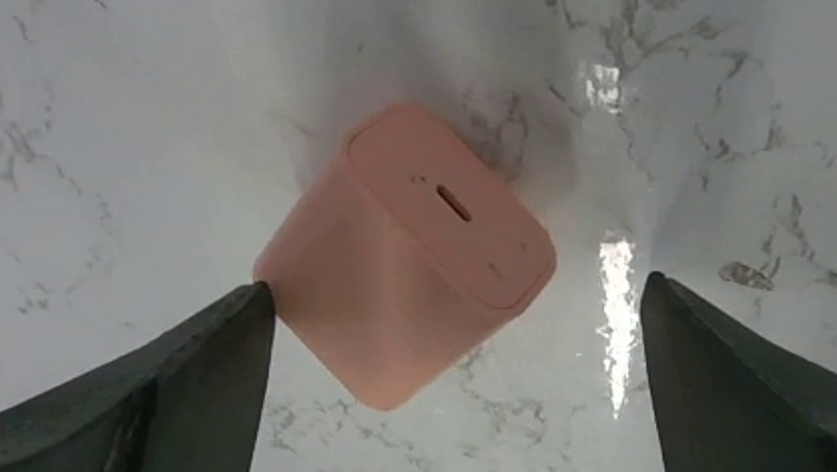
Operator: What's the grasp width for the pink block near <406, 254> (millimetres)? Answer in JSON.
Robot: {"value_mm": 49}
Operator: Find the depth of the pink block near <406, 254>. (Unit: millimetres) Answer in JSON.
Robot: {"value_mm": 129}
